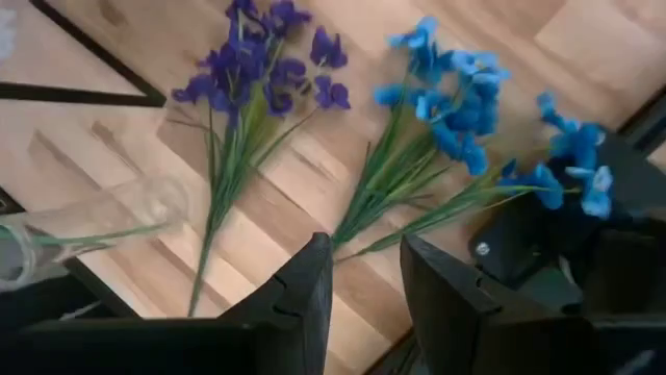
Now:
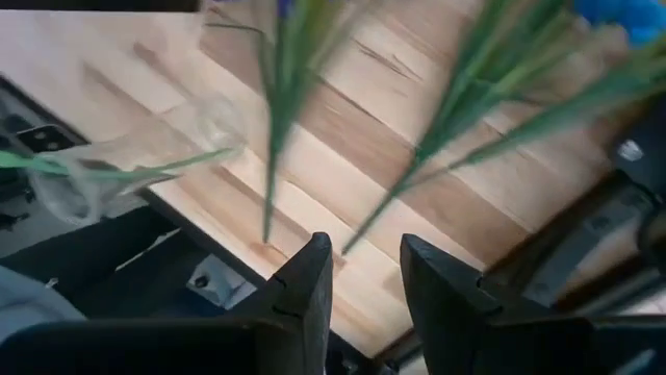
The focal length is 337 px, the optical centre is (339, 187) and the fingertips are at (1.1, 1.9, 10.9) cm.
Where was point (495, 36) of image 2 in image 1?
[390, 158]
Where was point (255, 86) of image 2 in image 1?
[203, 174]
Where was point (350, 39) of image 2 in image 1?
[287, 146]
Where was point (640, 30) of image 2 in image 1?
[475, 167]
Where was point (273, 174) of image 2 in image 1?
[207, 250]
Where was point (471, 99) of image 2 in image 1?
[375, 201]
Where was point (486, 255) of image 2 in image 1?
[391, 333]
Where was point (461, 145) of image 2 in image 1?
[368, 235]
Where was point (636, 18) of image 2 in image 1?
[472, 159]
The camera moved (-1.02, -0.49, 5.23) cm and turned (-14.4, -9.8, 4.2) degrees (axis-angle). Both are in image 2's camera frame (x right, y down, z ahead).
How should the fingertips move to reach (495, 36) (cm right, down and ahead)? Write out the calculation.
Match in image 1: (390, 158)
Lens distortion: small
Corrected for the turn = (390, 158) rotated by (14.4, 9.8, -4.2) degrees = (450, 59)
Shift in x = 450 - 495 = -45 px
Pixels from centre = 450 - 339 = 111 px
Depth = (focal length · move right - pixels from centre · move ahead) / shift = (337 · (-1.02) - 111 · 5.23) / (-45) = (-343.74 - 580.53) / (-45) = -924.27 / (-45) = 20.5 cm
Right of the camera ≈ 9.7 cm
Down from the camera ≈ -9.3 cm
Offset = (right, down, depth) - fingertips = (9.7, -9.3, 20.5) - (1.1, 1.9, 10.9) = (8.6, -11.2, 9.6) cm
Between the fingers? no
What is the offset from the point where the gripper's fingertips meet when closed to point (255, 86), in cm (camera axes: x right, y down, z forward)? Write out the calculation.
Match in image 1: (203, 174)
Lens distortion: small, but the parallax is too slight for a reliable depth
Depth ≈ 28.2 cm
Right of the camera = (x - centre x) · depth / focal length = (255 - 339) · 28.2 / 337 = -7.0 cm
Down from the camera = (y - centre y) · depth / focal length = (86 - 187) · 28.2 / 337 = -8.5 cm
Offset = (right, down, depth) - fingertips = (-7.0, -8.5, 28.2) - (1.1, 1.9, 10.9) = (-8.1, -10.4, 17.3) cm
Between the fingers? no
